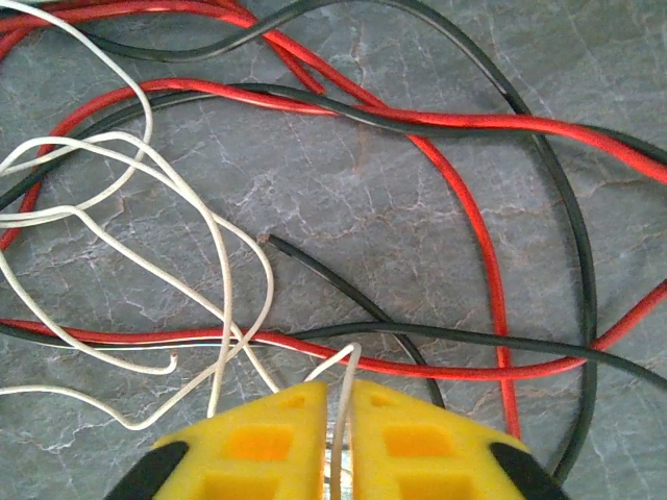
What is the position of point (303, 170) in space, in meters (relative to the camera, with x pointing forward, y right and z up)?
(0.123, -0.010, 0.023)

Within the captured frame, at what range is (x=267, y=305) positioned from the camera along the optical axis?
123 mm

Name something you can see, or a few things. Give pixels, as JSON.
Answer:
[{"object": "white cable", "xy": [227, 282]}]

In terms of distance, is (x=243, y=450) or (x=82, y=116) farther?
(x=82, y=116)

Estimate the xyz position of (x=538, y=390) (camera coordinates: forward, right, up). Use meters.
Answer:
(0.119, 0.059, -0.042)

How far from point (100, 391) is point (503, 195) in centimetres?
14.5

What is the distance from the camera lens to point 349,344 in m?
0.122

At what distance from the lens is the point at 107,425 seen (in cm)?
13.8

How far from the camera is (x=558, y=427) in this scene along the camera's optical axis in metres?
0.119

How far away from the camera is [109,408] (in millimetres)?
137

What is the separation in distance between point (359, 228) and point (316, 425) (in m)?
0.064

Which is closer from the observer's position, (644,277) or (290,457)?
(290,457)

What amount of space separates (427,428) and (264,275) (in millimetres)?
72

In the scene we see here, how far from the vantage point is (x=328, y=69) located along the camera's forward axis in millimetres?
115

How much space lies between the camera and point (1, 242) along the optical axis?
0.431 feet

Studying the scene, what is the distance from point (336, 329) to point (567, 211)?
0.073 meters

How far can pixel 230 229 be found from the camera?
0.127 meters
